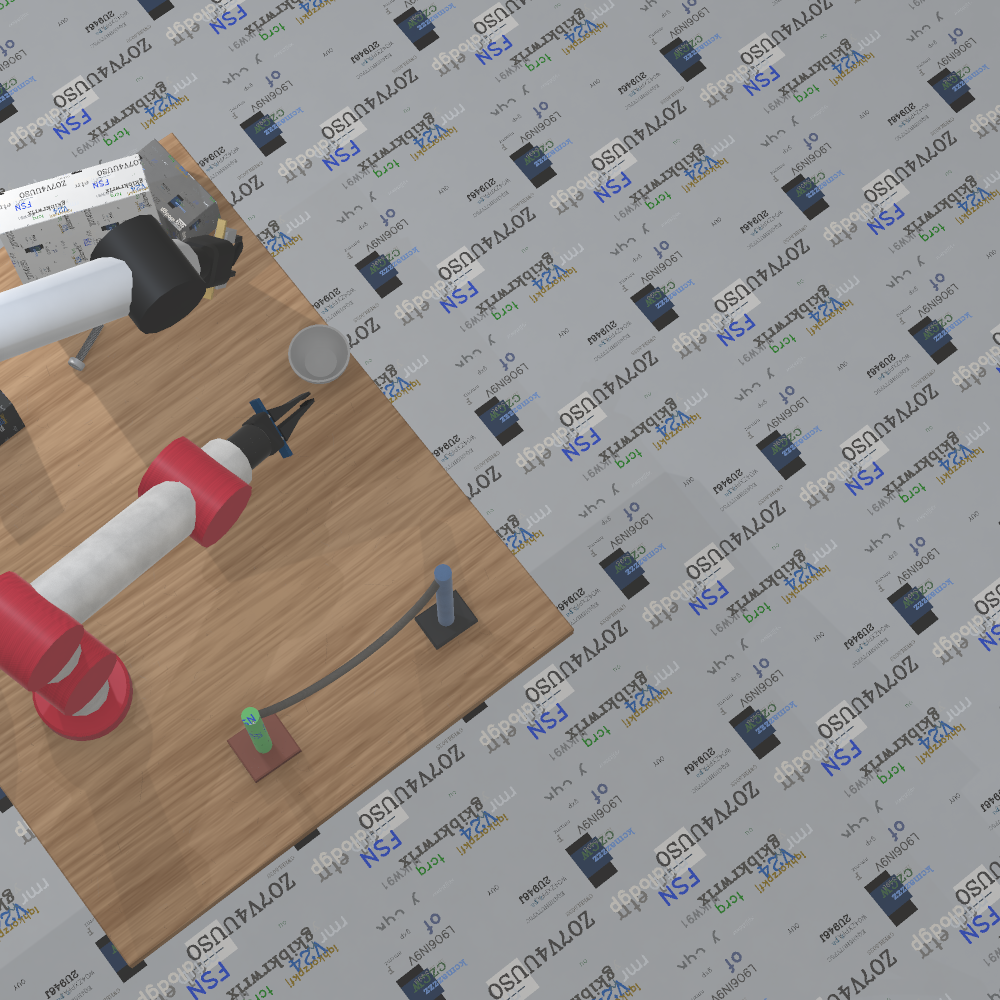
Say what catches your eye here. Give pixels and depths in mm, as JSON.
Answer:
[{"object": "bolt", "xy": [85, 349], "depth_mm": 3178}, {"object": "bowl", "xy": [319, 354], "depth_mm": 3189}]

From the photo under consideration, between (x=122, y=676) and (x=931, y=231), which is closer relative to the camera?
(x=122, y=676)

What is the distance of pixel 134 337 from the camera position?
3200mm

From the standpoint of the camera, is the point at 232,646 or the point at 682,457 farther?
the point at 682,457

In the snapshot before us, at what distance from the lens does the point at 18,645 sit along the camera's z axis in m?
2.630

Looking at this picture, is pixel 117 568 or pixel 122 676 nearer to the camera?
pixel 117 568

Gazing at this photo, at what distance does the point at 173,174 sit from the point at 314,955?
139.1 cm

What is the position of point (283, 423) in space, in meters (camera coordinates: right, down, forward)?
(-0.283, -0.100, 3.026)

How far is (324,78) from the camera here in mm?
4353

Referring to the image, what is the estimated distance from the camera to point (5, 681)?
305.3 cm

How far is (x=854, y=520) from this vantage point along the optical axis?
4.097 metres

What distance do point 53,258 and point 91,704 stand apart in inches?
23.55

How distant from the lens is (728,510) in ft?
13.455

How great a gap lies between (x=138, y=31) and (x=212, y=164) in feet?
1.032

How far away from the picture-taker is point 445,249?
4.249 meters

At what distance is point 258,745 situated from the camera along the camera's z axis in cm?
296.2

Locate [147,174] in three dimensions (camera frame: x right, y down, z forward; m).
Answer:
(-0.487, -0.449, 3.193)

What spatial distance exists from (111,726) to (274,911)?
96.9 cm
